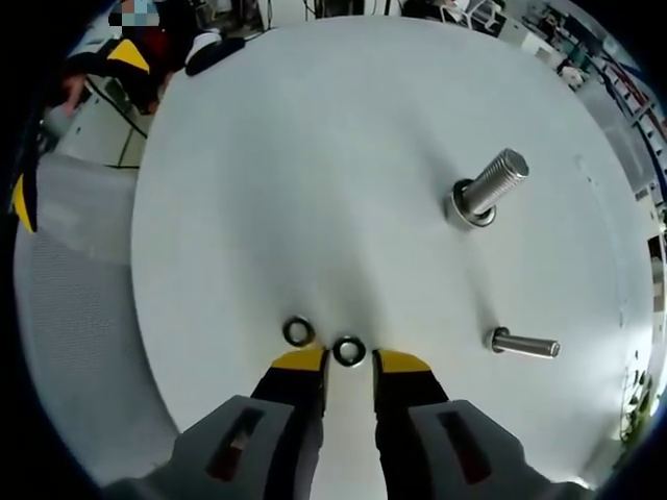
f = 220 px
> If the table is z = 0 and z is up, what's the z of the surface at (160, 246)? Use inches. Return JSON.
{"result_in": 0.0}
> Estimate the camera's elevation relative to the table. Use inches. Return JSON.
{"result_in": 5.3}
